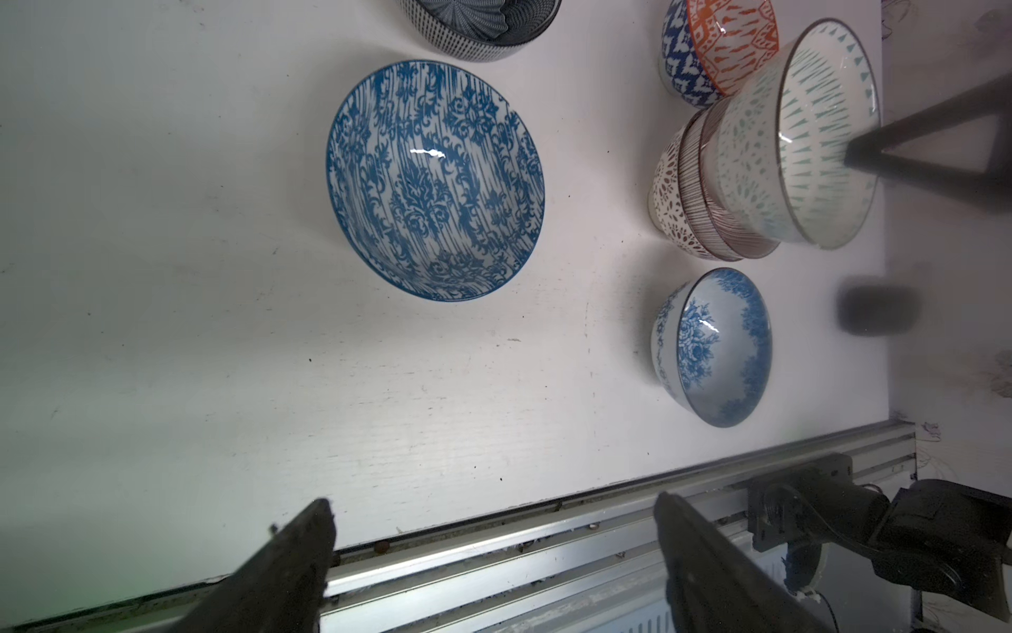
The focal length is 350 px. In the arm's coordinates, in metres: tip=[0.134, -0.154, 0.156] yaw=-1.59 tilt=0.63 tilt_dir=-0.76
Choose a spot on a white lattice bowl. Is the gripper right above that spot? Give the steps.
White lattice bowl: pixel (671, 202)
Going straight down, the gripper lands at: (399, 391)
Error right in the image ≈ 0.190 m
Error up in the image ≈ 0.124 m
Image right, in the arm's axes = (cos(yaw), sin(yaw)) = (cos(-1.59), sin(-1.59)) = (-0.019, -1.000)
Image up, in the arm's axes = (-sin(yaw), cos(yaw)) = (1.000, -0.019)
Move = error right × image right + error up × image up = 0.190 × (-0.019, -1.000) + 0.124 × (1.000, -0.019) = (0.120, -0.192) m
Goal = tip + move = (0.134, -0.154) + (0.120, -0.192) = (0.254, -0.346) m
Distance to move = √(0.120² + (-0.192)²) = 0.226 m
Lined up (within 0.02 m)? 0.226 ≥ 0.02, so no
